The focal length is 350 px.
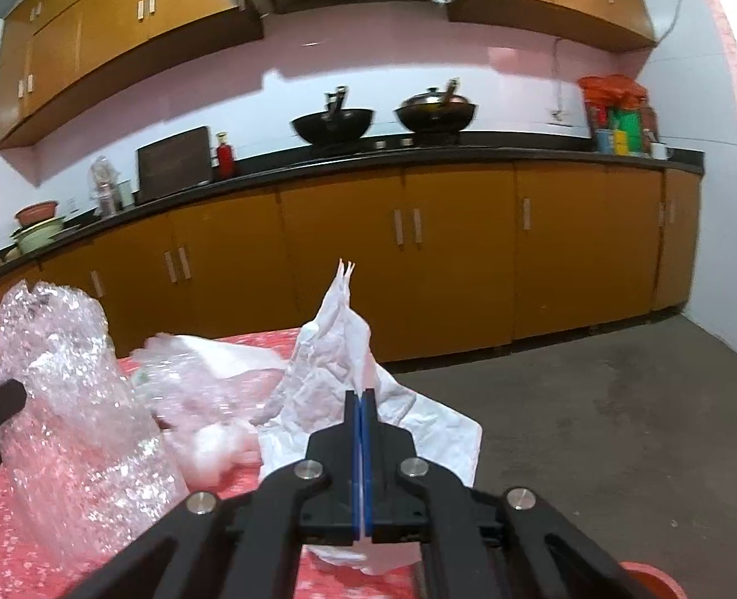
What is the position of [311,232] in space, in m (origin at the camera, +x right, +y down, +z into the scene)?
(-0.175, -0.207, 1.033)

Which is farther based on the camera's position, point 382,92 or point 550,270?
point 382,92

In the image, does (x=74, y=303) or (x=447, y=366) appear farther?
(x=447, y=366)

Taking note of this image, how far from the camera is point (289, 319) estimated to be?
1.129m

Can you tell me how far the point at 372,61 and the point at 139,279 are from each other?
4.445 ft

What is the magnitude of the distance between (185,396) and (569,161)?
1.262 meters

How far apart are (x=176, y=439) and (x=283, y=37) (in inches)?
67.10

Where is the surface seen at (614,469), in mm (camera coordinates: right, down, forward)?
(672, 446, 668)

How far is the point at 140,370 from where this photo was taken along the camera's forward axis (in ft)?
0.984

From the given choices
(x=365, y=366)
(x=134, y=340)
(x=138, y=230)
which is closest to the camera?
(x=365, y=366)

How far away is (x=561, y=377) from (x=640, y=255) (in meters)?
0.670

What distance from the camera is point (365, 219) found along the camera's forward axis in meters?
1.031

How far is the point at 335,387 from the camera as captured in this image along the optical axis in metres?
0.135

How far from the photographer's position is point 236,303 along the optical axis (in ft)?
3.588

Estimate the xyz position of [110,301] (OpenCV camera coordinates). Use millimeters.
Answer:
(-986, -7, 1048)

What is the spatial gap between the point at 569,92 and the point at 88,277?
7.951 feet

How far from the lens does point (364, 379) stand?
126 mm

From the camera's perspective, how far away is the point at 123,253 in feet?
3.259

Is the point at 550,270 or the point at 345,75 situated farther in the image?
the point at 345,75

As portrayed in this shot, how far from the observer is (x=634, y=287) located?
3.865 ft

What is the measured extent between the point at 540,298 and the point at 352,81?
48.34 inches

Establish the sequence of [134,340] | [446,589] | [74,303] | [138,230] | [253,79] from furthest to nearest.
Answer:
[253,79], [134,340], [138,230], [74,303], [446,589]

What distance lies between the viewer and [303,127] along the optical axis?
111.4 centimetres
